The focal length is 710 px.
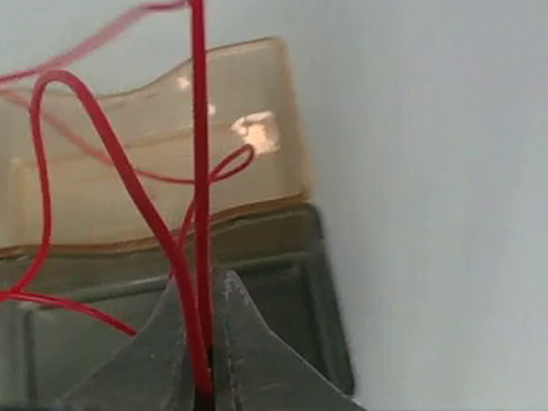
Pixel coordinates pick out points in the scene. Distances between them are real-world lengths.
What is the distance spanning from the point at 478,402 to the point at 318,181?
0.13m

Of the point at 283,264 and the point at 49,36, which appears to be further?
the point at 49,36

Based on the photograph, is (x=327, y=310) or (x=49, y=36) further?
(x=49, y=36)

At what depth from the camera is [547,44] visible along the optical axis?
38.6 cm

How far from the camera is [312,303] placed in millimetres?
343

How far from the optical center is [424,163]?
0.37 m

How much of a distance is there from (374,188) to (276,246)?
0.208 feet

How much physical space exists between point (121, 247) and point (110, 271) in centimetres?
1.4

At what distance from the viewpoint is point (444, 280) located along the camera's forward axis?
13.71 inches

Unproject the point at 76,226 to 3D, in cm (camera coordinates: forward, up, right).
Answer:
(36.4, -1.1, -10.4)

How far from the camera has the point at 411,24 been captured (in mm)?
394

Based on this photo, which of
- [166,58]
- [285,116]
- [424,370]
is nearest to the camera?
[285,116]

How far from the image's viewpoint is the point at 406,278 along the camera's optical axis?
13.75 inches

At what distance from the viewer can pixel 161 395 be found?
81 millimetres

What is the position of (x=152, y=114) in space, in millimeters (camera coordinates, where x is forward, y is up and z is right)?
(358, 47, -63)

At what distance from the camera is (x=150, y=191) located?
368 mm

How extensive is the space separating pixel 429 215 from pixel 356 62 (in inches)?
3.70

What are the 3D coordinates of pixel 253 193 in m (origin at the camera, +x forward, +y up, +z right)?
(0.303, 0.005, -0.009)

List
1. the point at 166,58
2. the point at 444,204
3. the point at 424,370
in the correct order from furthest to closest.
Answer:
the point at 166,58 > the point at 444,204 > the point at 424,370

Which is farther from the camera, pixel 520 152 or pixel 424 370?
pixel 520 152

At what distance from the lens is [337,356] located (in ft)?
1.07

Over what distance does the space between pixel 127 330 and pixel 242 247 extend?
0.07m

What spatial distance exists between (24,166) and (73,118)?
3.8 centimetres
